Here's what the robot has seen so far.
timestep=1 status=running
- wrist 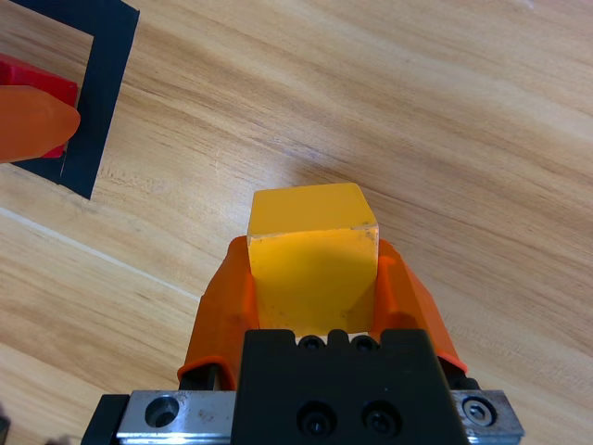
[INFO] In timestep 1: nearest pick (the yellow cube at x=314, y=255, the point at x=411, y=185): The yellow cube at x=314, y=255
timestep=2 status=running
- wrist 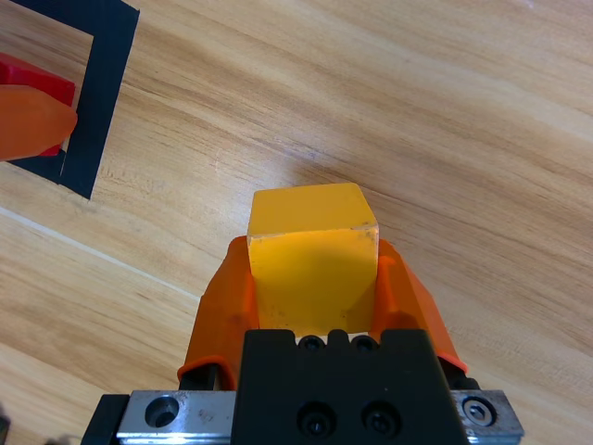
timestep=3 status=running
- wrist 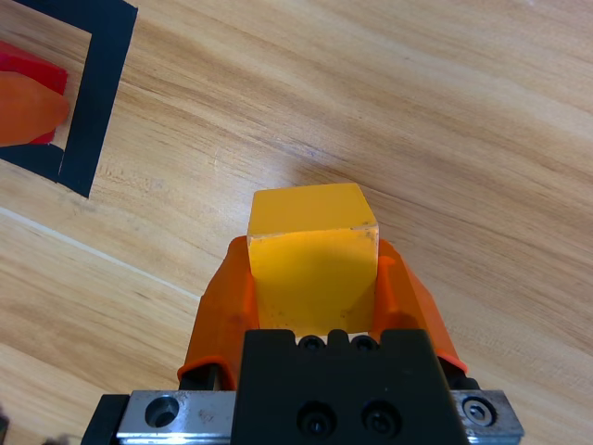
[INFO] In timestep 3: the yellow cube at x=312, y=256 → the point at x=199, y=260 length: 0.11 m
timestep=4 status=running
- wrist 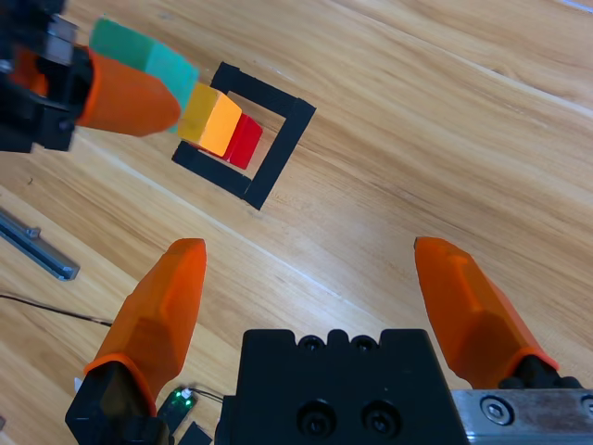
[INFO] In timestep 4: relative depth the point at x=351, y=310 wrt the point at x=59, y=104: 0.17 m
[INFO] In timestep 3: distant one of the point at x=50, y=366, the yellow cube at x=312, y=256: The point at x=50, y=366
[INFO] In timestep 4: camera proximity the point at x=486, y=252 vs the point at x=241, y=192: The point at x=486, y=252
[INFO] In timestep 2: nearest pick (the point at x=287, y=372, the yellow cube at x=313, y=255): The point at x=287, y=372
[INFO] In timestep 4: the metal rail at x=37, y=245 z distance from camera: 0.36 m
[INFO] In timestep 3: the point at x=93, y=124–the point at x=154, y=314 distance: 0.11 m
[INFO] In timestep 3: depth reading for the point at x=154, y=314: 0.22 m
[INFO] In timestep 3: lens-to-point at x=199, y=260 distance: 0.20 m
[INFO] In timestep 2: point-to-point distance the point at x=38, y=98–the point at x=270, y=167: 0.11 m
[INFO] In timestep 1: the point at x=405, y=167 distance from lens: 0.18 m
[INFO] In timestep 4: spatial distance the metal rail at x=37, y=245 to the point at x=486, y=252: 0.42 m
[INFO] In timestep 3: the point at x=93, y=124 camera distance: 0.19 m
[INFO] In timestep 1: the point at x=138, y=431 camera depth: 0.07 m
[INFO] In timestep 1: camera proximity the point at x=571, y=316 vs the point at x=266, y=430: The point at x=266, y=430
